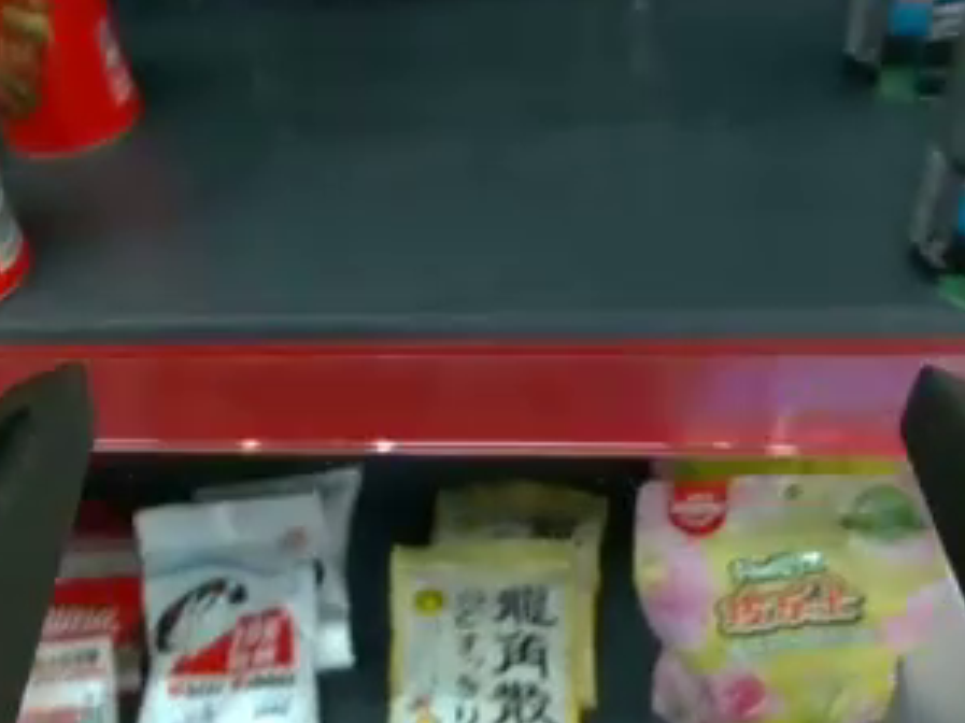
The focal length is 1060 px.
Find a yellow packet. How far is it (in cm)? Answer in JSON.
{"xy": [485, 598], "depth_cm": 74.1}
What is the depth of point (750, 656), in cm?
61.8
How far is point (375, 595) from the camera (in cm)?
78.9
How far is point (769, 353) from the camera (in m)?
0.340
